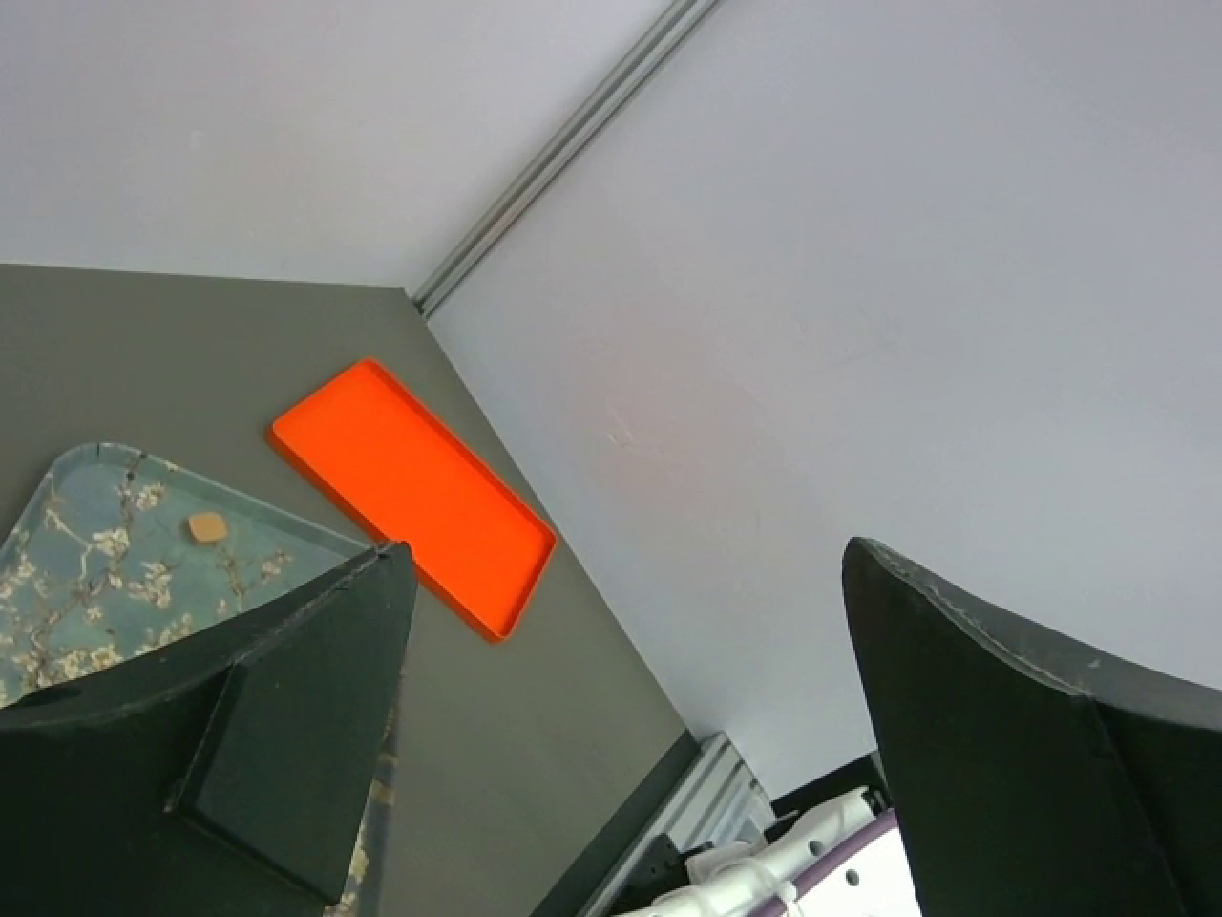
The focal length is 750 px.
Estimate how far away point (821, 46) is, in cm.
80.4
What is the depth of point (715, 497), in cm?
93.8
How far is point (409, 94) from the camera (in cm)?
73.7
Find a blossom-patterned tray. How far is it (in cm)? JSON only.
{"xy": [107, 581], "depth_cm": 53.7}
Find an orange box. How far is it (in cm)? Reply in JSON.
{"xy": [371, 447], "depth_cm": 81.8}
